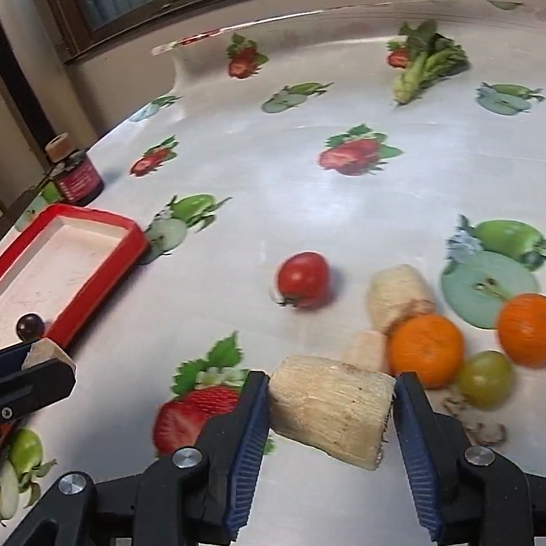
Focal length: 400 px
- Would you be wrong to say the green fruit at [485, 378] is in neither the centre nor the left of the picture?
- No
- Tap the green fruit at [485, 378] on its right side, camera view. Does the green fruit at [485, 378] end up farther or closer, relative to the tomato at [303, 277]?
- Closer
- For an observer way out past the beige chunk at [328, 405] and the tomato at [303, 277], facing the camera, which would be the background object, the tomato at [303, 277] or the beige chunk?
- The beige chunk
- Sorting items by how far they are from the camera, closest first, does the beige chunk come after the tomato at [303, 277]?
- No
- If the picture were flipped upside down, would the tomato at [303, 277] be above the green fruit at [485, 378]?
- No
